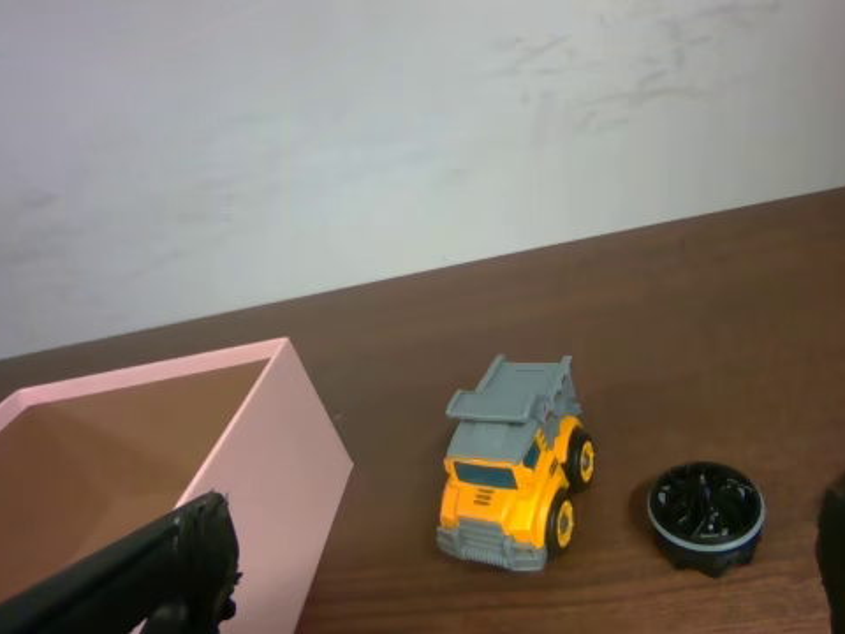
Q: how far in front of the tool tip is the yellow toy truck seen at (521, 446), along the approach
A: 5.7 in.
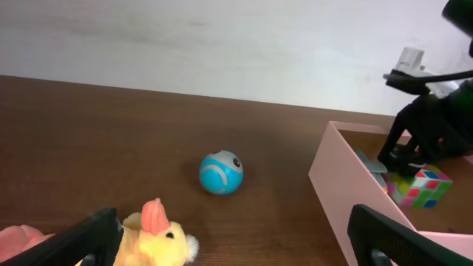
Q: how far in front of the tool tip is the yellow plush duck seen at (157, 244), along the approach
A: 2.8 in.
